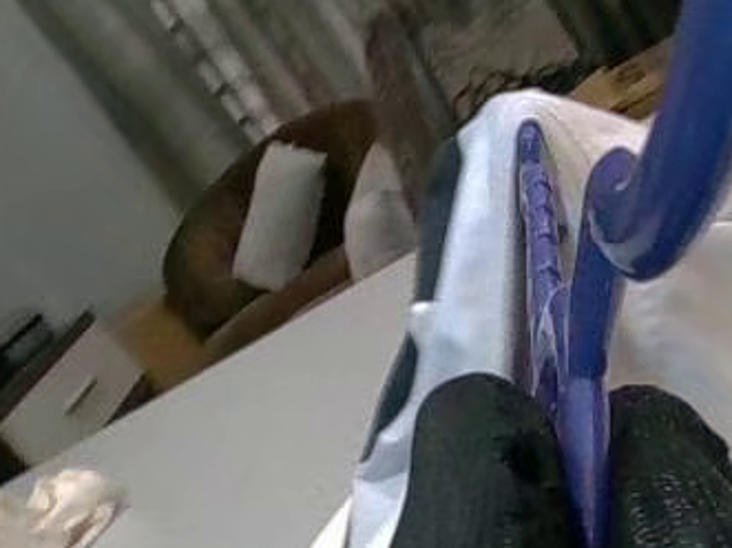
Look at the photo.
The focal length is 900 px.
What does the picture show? A tilted view of a room shows dark gripper fingers at a blue-purple plastic hanger with white fabric around it, beside a white surface, with a brown chair holding pale cushions in the background.
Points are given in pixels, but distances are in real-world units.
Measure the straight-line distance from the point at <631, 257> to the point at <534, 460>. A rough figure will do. 0.02 m.
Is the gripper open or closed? Mostly closed, with a narrow gap
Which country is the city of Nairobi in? Nairobi is in Kenya.
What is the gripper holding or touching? A blue-purple plastic hanger
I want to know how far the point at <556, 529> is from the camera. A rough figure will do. 0.07 m.
